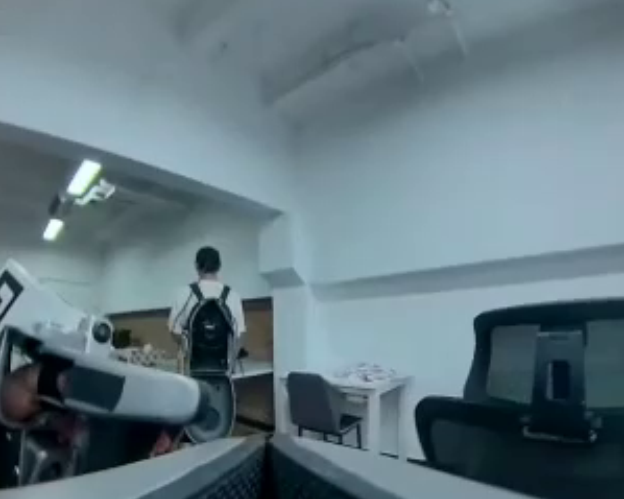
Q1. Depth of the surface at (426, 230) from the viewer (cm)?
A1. Approximately 215 cm.

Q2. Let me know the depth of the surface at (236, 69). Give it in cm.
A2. Approximately 254 cm.

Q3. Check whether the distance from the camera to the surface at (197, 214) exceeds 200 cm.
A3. Yes.

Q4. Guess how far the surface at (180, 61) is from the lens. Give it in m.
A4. Approximately 2.09 m.

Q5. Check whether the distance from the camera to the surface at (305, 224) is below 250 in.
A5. Yes.

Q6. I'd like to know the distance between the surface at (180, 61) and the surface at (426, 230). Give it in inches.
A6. Approximately 86 in.

